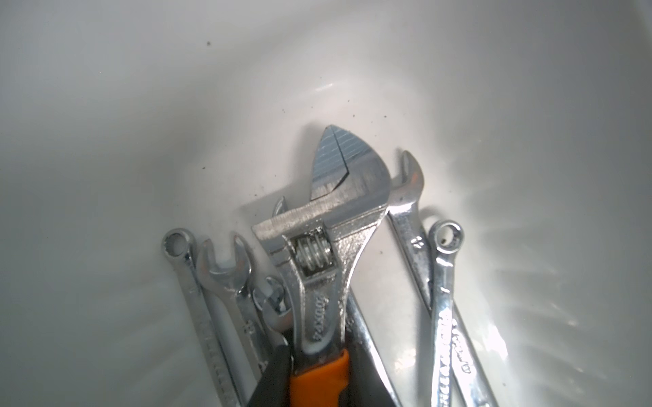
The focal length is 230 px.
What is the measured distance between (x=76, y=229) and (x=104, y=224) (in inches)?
0.60

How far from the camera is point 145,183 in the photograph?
111 mm

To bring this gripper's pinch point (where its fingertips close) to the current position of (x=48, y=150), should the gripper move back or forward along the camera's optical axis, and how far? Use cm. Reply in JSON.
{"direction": "forward", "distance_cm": 2.0}

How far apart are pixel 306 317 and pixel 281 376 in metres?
0.02

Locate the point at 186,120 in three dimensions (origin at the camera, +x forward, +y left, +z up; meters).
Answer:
(0.111, 0.064, 0.044)

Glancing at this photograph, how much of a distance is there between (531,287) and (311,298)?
0.311ft

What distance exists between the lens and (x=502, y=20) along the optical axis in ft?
0.33

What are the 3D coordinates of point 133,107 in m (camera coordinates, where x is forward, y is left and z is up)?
(0.113, 0.091, 0.052)

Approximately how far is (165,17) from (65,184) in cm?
9.2

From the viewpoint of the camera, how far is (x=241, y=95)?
0.11 meters

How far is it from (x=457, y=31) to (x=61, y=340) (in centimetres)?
23.2

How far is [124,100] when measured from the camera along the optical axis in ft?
0.37

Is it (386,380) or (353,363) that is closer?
(353,363)

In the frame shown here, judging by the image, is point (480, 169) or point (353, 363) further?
point (480, 169)

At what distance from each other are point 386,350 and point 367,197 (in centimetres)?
6.4

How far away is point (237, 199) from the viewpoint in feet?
0.35

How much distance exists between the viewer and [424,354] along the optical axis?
0.10 meters

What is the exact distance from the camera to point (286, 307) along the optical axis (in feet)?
0.34

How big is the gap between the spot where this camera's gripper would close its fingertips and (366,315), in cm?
2.4

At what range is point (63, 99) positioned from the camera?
0.12m

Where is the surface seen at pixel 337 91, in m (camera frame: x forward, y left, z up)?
(0.105, -0.009, 0.054)

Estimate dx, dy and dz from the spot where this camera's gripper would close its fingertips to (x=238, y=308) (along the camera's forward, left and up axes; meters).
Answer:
(0.008, 0.036, 0.012)

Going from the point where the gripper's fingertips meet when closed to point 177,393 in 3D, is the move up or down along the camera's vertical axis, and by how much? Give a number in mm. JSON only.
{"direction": "down", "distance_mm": 27}

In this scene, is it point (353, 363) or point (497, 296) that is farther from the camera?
point (497, 296)

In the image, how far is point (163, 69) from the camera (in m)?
0.11
